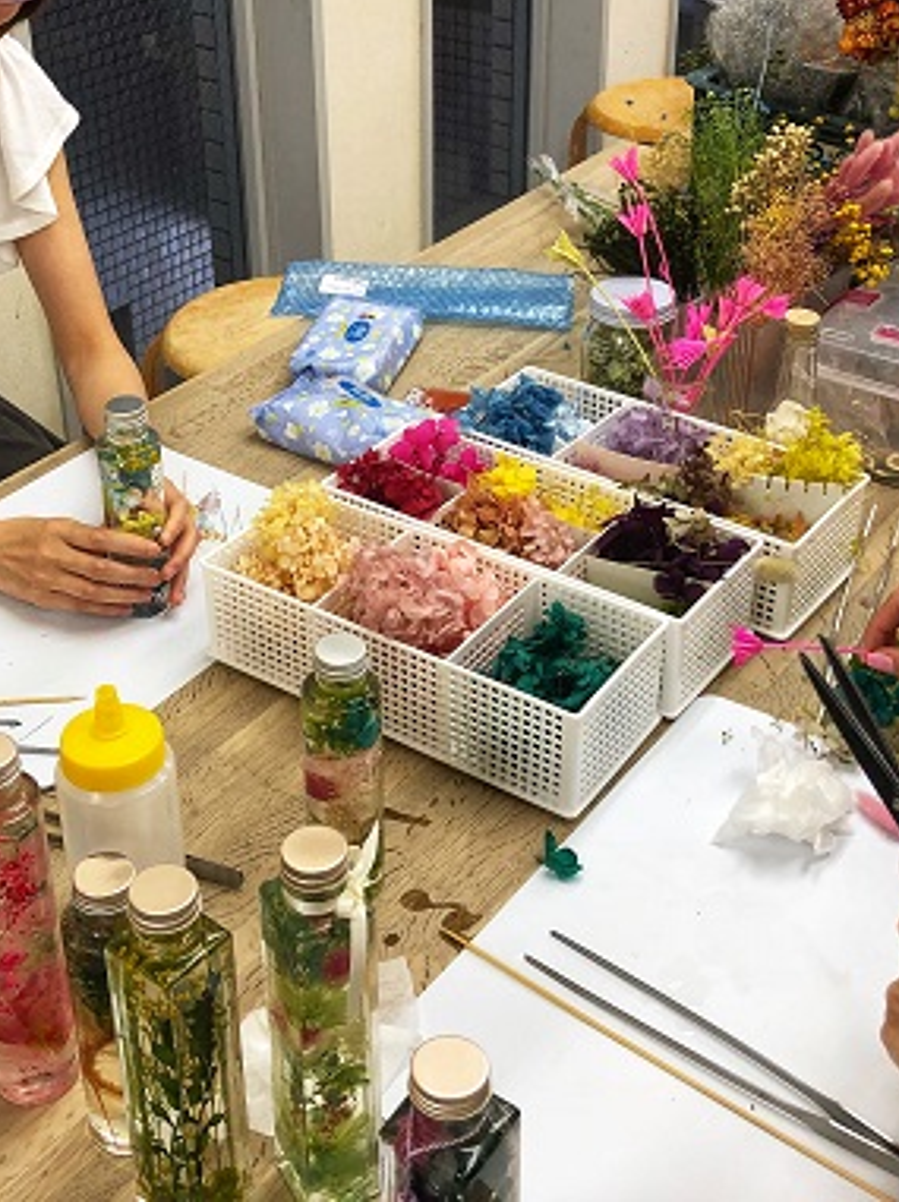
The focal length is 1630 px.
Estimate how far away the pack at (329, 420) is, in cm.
143.9
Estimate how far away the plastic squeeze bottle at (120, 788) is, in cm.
89.3
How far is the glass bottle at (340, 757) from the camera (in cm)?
95.0
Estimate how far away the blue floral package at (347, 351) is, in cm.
158.1
